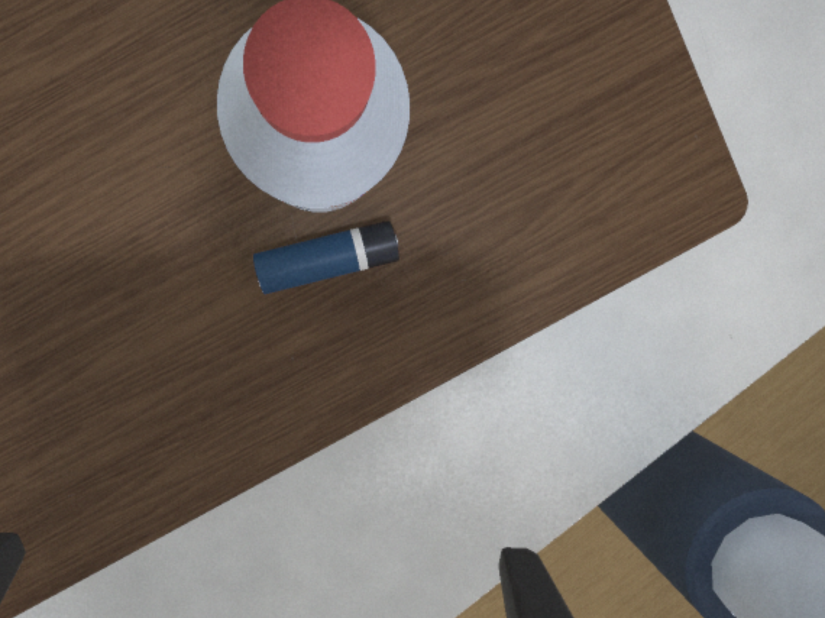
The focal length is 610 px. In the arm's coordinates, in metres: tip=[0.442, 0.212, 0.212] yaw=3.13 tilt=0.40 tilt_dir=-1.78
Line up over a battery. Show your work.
Battery: at (326, 256)
Going straight down, the gripper lands at: (303, 336)
Offset right in the image ≈ 0.013 m
Offset up in the image ≈ 0.043 m
Image right, in the arm's axes = (cos(yaw), sin(yaw)) = (cos(3.13), sin(3.13)) = (-1.000, 0.012)
Image up, in the arm's axes = (-sin(yaw), cos(yaw)) = (-0.012, -1.000)
Move = offset right × image right + offset up × image up = 0.013 × (-1.000, 0.012) + 0.043 × (-0.012, -1.000) = (-0.014, -0.043) m
Target = tip + move = (0.442, 0.212) + (-0.014, -0.043) = (0.428, 0.169) m
Length of the move = √((-0.014)² + (-0.043)²) = 0.045 m
Lined up before the move (within 0.02 m)? 0.045 ≥ 0.02, so no
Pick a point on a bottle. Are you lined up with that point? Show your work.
Bottle: at (313, 102)
Going straight down, the gripper lands at: (303, 336)
Offset right in the image ≈ 0.009 m
Offset up in the image ≈ 0.087 m
Image right, in the arm's axes = (cos(yaw), sin(yaw)) = (cos(3.13), sin(3.13)) = (-1.000, 0.012)
Image up, in the arm's axes = (-sin(yaw), cos(yaw)) = (-0.012, -1.000)
Move = offset right × image right + offset up × image up = 0.009 × (-1.000, 0.012) + 0.087 × (-0.012, -1.000) = (-0.010, -0.087) m
Target = tip + move = (0.442, 0.212) + (-0.010, -0.087) = (0.432, 0.125) m
Length of the move = √((-0.010)² + (-0.087)²) = 0.088 m
Lined up (within 0.02 m)? 0.088 ≥ 0.02, so no
